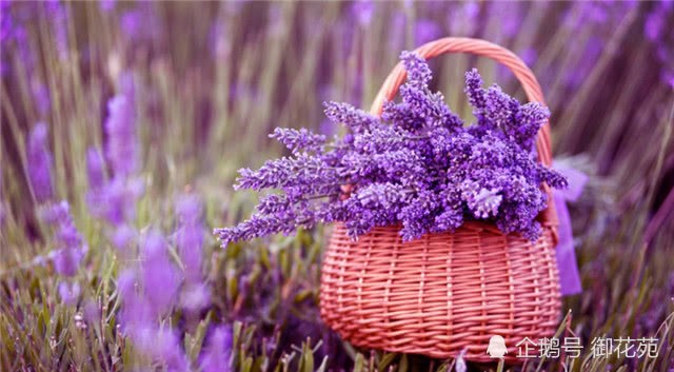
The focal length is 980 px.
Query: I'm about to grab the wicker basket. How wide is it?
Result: 0.198 metres
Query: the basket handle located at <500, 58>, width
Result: 0.129 metres
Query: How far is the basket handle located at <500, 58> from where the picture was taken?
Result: 0.853 metres
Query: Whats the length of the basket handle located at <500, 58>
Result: 0.191 metres
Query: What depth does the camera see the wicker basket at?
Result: 0.810 metres
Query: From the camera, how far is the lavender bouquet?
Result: 0.780 metres
